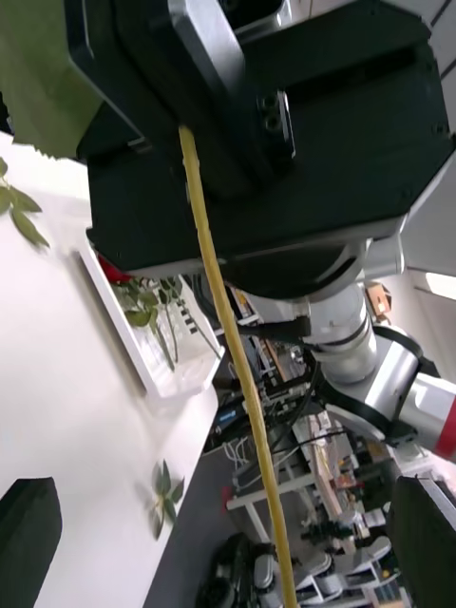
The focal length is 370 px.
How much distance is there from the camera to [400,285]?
5.517 meters

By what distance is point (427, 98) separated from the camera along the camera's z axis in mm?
100

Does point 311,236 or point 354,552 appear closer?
point 311,236

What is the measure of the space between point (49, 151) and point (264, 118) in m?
0.094

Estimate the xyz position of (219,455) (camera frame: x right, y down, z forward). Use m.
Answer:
(-0.046, 1.175, 2.883)

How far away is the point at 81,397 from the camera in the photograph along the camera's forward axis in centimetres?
54.1

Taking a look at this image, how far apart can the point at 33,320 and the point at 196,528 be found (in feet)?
6.765

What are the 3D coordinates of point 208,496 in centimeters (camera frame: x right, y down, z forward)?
(-11.4, 126.7, 244.0)

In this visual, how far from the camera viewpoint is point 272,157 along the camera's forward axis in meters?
0.108

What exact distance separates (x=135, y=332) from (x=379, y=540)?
197.9cm

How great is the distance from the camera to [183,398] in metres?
0.697

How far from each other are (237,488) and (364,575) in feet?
3.837

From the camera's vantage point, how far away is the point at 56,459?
0.452 m

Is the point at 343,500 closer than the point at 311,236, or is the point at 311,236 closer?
the point at 311,236

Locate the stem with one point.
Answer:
(249, 382)

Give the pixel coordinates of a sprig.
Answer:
(165, 489)

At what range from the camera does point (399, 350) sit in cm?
45.2

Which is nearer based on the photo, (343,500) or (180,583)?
(180,583)

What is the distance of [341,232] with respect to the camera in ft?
0.355
